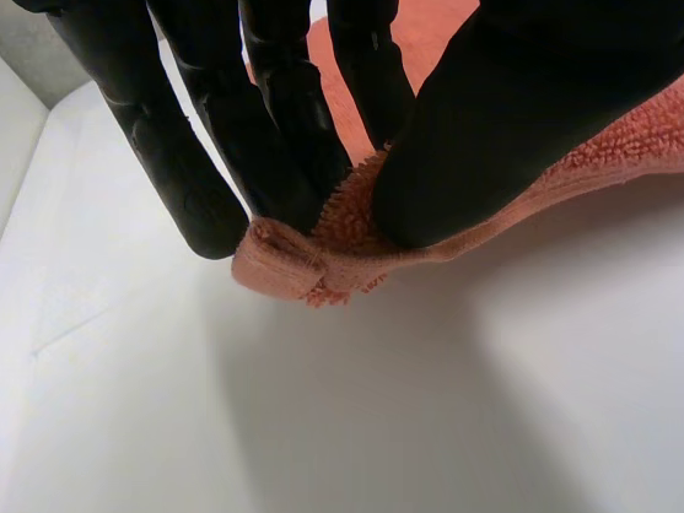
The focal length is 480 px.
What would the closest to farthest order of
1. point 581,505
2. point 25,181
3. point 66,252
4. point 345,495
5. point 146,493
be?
point 581,505
point 345,495
point 146,493
point 66,252
point 25,181

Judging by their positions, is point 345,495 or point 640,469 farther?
point 345,495

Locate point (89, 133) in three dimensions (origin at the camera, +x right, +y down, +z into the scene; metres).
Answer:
(-0.264, -0.129, 0.500)

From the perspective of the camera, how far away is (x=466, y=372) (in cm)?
15.5

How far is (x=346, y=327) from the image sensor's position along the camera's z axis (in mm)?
186

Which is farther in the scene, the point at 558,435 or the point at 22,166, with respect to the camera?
the point at 22,166

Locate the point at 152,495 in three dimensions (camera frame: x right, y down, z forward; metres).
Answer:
(-0.068, 0.085, 0.172)

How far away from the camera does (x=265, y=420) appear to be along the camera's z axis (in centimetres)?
17.3

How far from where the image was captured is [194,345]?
0.702ft

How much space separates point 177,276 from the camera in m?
0.255

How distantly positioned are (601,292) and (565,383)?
0.034 m

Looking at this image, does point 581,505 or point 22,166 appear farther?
point 22,166

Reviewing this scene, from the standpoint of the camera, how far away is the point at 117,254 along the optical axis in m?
0.298

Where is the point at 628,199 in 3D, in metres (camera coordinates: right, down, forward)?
(0.104, -0.021, 0.173)

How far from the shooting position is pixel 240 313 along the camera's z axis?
0.216 metres

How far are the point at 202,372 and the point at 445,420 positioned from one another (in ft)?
0.343

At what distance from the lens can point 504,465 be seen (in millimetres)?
134

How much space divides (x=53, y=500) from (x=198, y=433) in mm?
67

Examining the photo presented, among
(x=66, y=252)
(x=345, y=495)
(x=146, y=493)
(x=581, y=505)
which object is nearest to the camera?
(x=581, y=505)

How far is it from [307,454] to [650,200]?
0.487 feet

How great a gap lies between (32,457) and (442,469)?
0.180 metres

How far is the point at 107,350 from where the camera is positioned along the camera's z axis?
23.7 centimetres

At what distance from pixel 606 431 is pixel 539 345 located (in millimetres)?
30
